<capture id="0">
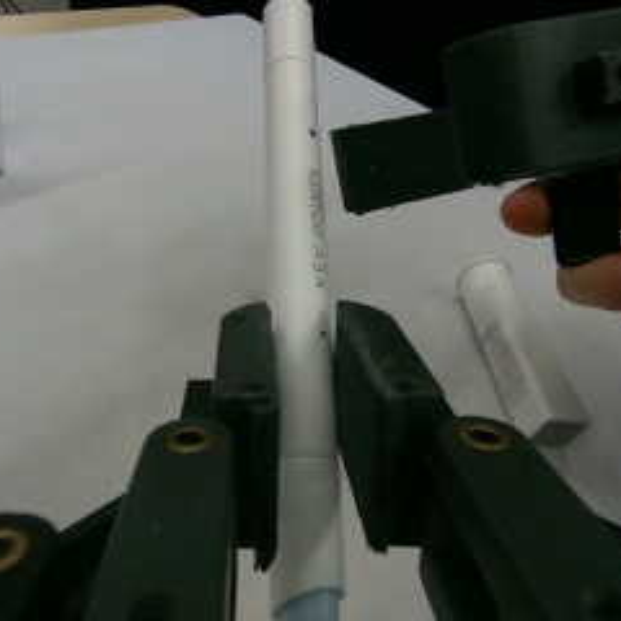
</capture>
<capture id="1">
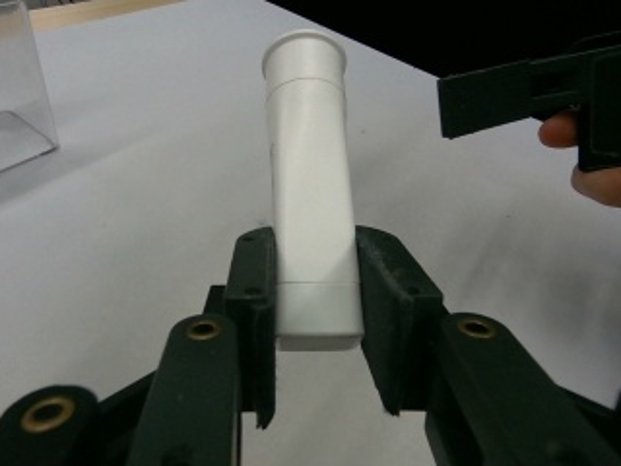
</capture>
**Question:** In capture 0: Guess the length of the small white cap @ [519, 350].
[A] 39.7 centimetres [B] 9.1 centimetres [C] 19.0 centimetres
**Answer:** B

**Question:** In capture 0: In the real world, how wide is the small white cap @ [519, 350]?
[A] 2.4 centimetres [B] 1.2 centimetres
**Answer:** A

